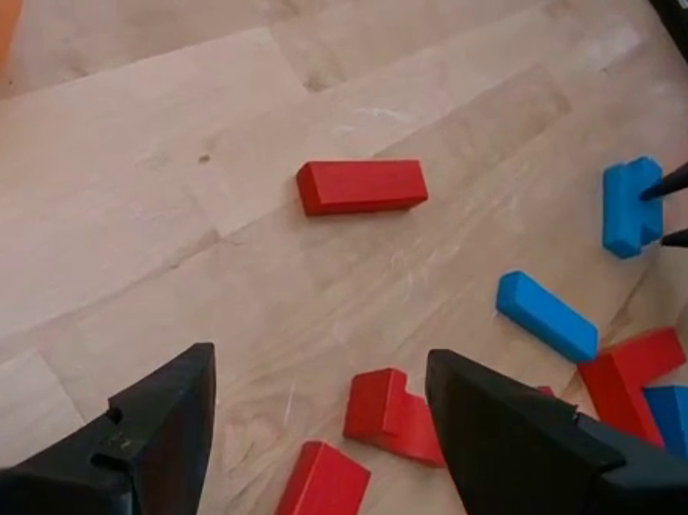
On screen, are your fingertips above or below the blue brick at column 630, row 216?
In the frame, the fingertips are below the blue brick at column 630, row 216.
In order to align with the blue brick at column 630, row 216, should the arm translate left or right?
Right.
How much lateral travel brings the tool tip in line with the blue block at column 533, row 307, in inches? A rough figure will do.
Right: 6 inches.
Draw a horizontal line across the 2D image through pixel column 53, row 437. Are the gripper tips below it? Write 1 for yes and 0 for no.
0.
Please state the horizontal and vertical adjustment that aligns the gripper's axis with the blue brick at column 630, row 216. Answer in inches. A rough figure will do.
Right: 10 inches and down: 1 inch.
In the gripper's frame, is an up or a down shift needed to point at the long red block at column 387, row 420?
Down.
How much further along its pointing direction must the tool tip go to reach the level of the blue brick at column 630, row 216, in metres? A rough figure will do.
0.29 metres.
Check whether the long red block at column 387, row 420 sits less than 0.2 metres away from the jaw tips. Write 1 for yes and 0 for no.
1
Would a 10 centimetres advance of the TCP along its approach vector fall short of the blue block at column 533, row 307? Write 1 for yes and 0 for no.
1
